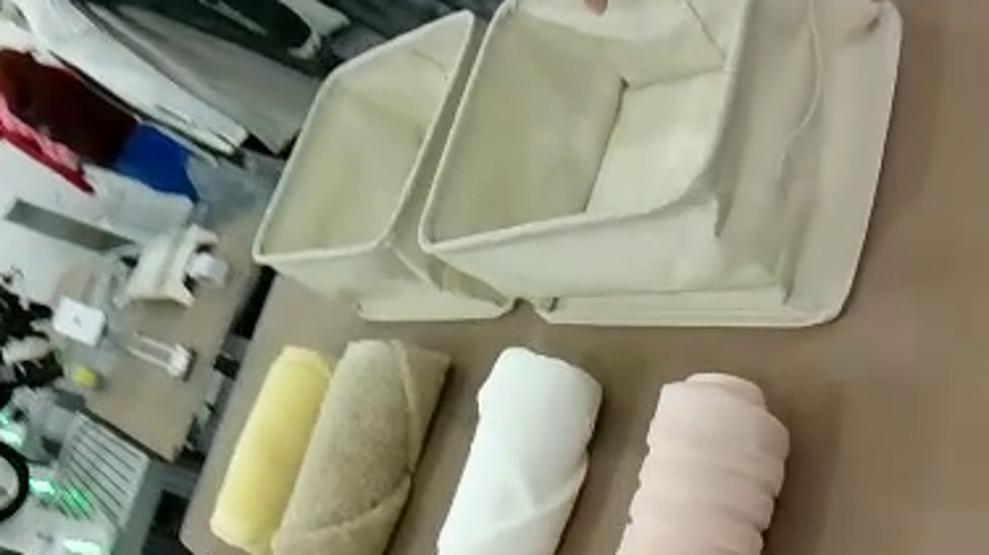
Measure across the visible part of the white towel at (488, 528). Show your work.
Physical size ≈ 7.0 cm
Endpoints: (447, 513), (550, 552)
Apparent size = √((550 - 447)² + (552 - 513)²) = 110 px
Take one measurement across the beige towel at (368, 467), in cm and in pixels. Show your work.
Physical size ≈ 8.7 cm
Endpoints: (310, 447), (411, 483)
Apparent size = √((411 - 310)² + (483 - 447)²) = 107 px
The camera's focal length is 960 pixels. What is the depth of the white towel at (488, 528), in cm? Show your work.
Distance from the camera = focal length · physical size / apparent size = 960 · 7.0 / 110 = 61.1 cm
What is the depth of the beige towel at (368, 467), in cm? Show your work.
Distance from the camera = focal length · physical size / apparent size = 960 · 8.7 / 107 = 78.1 cm
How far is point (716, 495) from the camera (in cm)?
43.6
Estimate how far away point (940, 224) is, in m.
0.435
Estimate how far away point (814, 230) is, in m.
0.491
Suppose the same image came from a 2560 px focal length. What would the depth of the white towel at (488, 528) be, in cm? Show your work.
Distance from the camera = focal length · physical size / apparent size = 2560 · 7.0 / 110 = 162.9 cm
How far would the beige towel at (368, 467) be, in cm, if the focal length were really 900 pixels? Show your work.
Distance from the camera = focal length · physical size / apparent size = 900 · 8.7 / 107 = 73.2 cm
